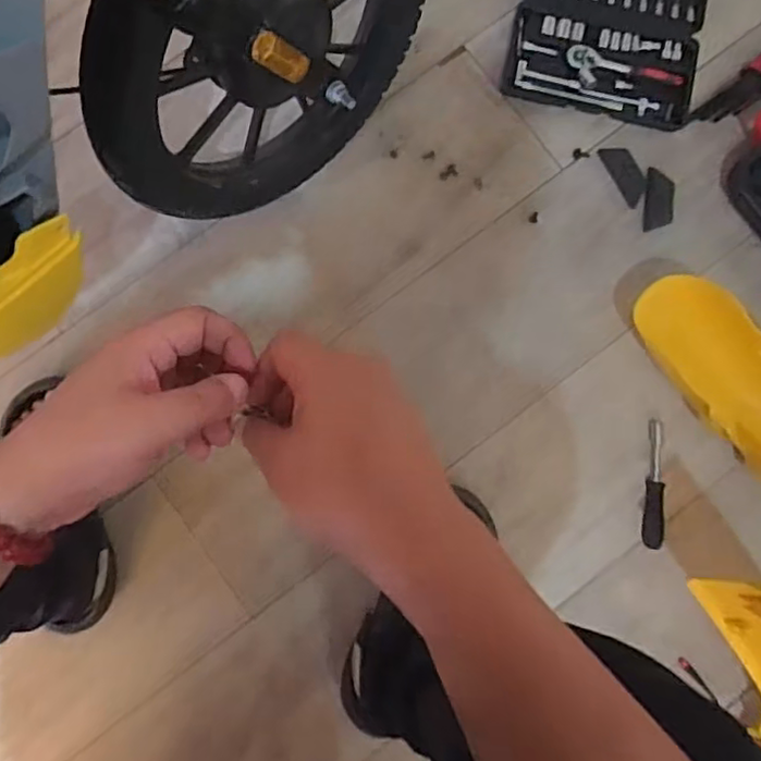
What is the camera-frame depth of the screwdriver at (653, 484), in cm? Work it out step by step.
Edges: (653, 418), (653, 550)
True size across the view ~ 15.7 cm
Apparent size = 550 - 418 = 132 px
Focal length ~ 670 px
Depth = focal length * true size / apparent size = 670 * 15.7 / 132 = 79.7 cm
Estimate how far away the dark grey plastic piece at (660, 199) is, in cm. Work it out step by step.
Edges: (653, 167), (648, 232)
True size across the view ~ 7.9 cm
Apparent size = sqrt((653 - 648)**2 + (232 - 167)**2) = 65 px
Depth = focal length * true size / apparent size = 670 * 7.9 / 65 = 81.4 cm
